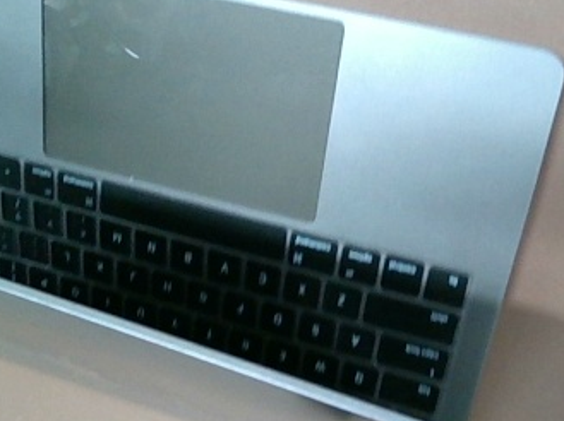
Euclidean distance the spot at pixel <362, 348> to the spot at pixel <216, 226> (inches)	3.4
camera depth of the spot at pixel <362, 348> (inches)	11.6
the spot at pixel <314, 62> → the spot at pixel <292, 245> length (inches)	3.1
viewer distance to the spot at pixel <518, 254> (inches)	10.4
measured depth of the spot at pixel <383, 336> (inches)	11.4
